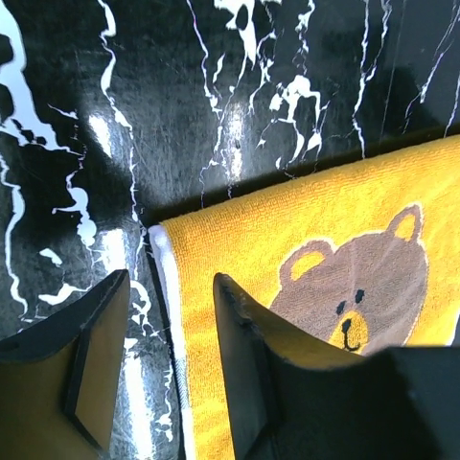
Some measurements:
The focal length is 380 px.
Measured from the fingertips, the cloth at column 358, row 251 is 5.6 inches away.
